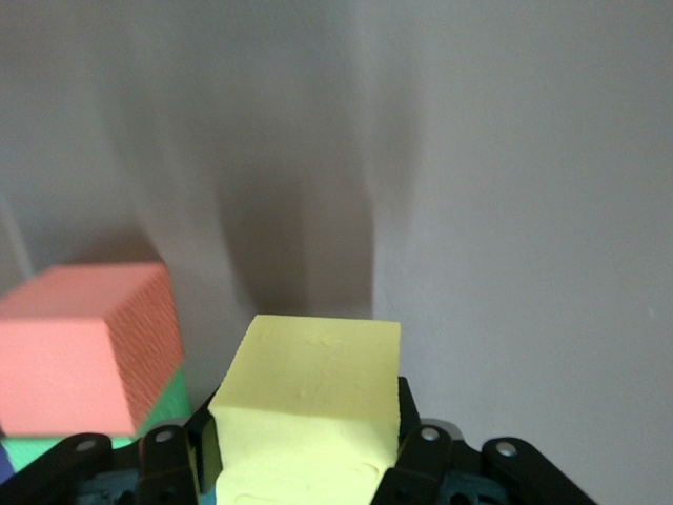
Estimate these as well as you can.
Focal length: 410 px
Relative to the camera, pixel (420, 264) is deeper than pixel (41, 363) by 5.0 centimeters.
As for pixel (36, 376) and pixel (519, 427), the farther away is pixel (519, 427).
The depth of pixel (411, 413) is 13.0 centimeters.
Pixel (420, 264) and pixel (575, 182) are 8.6 centimeters apart.
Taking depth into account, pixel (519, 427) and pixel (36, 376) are 26.1 centimeters apart.
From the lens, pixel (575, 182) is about 20.0 centimeters away.
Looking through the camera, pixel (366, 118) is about 19.0 centimeters away.
